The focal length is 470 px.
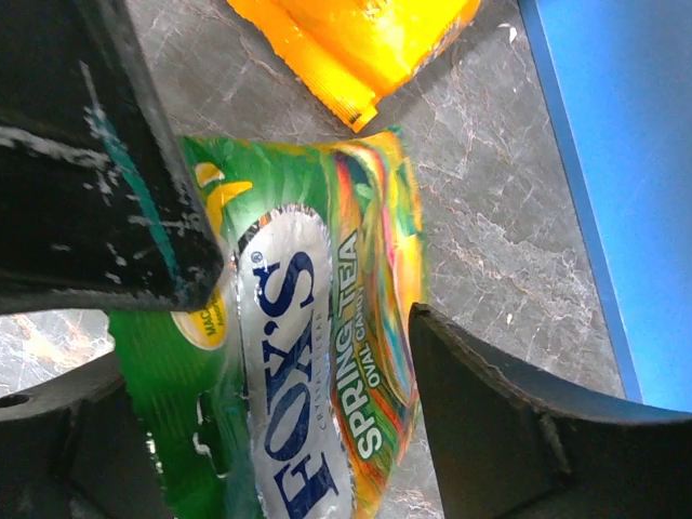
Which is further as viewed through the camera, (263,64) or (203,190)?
(263,64)

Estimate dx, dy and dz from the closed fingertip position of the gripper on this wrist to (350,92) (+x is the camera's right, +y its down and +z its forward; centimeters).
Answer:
(1.4, -8.9, 5.2)

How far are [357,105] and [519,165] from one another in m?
0.113

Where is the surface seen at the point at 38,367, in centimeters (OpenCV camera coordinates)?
(-13.0, 4.5, 18.7)

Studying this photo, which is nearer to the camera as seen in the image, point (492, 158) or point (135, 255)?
point (135, 255)

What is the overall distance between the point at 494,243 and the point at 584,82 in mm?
104

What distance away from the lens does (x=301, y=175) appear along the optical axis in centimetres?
11.3

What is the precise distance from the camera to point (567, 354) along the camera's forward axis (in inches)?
10.91

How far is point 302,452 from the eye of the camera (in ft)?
0.402

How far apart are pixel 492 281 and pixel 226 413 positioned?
196 mm

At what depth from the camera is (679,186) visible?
29.2cm

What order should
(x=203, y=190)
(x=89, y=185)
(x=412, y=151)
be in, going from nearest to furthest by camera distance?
(x=89, y=185) < (x=203, y=190) < (x=412, y=151)

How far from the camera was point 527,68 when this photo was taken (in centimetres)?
27.0

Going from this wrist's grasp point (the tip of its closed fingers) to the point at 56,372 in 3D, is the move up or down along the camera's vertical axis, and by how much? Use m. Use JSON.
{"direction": "down", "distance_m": 0.031}

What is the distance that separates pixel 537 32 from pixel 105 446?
0.938 ft

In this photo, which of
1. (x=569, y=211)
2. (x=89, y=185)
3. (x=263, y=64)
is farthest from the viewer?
(x=569, y=211)

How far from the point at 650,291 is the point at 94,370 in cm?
30.0

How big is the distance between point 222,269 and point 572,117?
246 millimetres

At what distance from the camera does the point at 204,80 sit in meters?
0.211

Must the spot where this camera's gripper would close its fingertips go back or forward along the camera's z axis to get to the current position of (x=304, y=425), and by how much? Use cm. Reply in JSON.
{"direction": "back", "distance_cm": 2.6}

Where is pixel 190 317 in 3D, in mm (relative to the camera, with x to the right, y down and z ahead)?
(-30, 11, 88)

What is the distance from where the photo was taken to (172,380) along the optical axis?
8.5 cm

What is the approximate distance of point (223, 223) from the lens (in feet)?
0.310

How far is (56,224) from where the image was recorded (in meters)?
0.062

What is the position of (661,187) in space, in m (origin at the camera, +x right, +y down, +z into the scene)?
(0.185, -0.042, 0.287)

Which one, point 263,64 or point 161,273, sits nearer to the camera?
point 161,273

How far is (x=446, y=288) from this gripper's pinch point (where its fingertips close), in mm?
121
